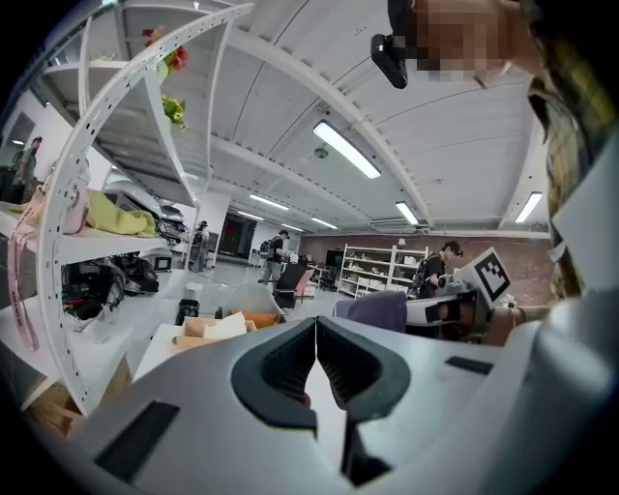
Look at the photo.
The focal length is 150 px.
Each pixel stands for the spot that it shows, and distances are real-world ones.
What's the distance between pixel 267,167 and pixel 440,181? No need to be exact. 11 feet
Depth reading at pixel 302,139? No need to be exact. 7 feet
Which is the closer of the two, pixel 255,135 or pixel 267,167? pixel 255,135
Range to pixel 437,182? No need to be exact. 7 feet
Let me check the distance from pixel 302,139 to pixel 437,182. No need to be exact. 8 feet
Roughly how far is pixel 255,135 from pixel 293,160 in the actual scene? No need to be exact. 3 feet
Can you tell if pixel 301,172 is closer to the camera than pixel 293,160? no
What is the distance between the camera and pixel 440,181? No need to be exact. 7 feet
